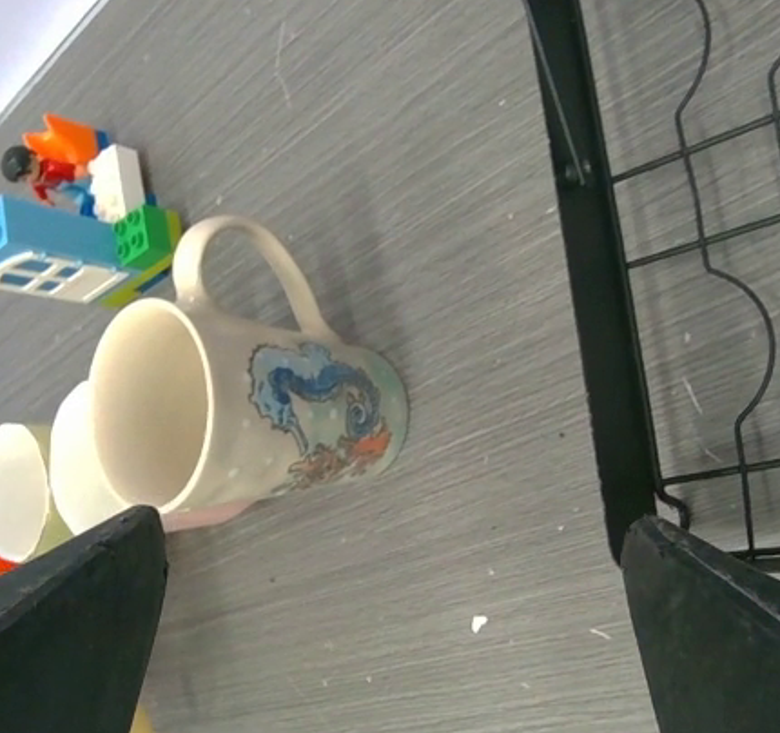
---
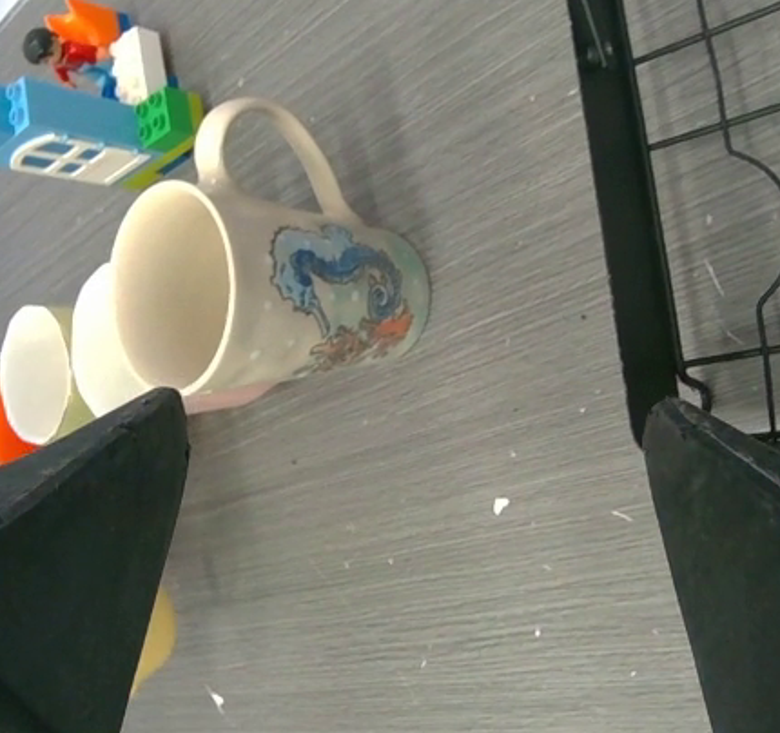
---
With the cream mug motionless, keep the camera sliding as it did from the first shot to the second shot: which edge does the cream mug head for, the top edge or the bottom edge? the top edge
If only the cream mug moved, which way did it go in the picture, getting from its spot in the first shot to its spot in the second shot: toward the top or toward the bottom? toward the top
